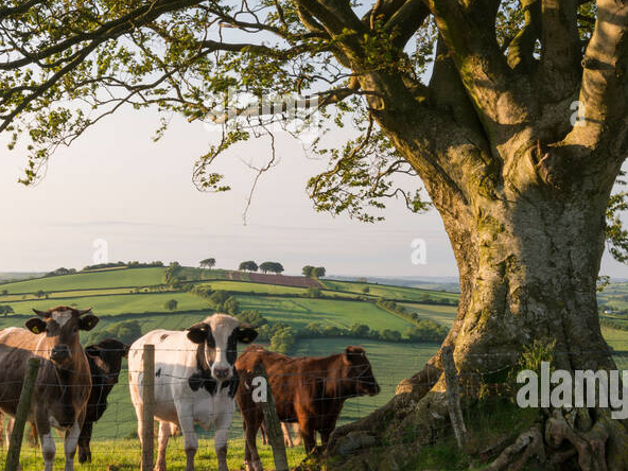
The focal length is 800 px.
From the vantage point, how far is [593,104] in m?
10.9

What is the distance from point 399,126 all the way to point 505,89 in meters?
1.83

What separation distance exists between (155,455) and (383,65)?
7.96 metres

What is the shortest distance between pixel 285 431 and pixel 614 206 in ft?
30.0

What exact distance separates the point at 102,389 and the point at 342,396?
4.08 m

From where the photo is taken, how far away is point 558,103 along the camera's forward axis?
12085 millimetres

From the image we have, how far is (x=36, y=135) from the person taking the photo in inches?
518

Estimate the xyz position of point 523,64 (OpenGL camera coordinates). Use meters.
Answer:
(3.33, 2.75, -12.85)

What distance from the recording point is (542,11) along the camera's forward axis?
1201 centimetres

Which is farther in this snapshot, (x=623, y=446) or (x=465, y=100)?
(x=465, y=100)

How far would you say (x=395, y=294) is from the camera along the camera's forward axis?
47440 mm

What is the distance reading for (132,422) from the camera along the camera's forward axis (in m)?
26.8

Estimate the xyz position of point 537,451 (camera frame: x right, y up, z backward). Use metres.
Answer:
(2.79, -2.69, -10.61)

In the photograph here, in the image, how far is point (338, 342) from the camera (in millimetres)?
32392

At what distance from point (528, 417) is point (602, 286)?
657 centimetres

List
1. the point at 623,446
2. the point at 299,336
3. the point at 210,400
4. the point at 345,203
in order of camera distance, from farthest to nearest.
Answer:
the point at 299,336 → the point at 345,203 → the point at 210,400 → the point at 623,446

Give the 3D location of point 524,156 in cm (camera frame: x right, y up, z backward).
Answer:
(302, 116, -1173)

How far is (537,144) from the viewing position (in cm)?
1163

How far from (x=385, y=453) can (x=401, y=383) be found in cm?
165

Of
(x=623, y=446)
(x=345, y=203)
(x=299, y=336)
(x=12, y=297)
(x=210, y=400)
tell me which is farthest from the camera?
(x=12, y=297)

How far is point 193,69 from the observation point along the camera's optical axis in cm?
1347

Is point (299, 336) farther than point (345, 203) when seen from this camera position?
Yes

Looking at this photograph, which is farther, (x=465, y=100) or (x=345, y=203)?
(x=345, y=203)
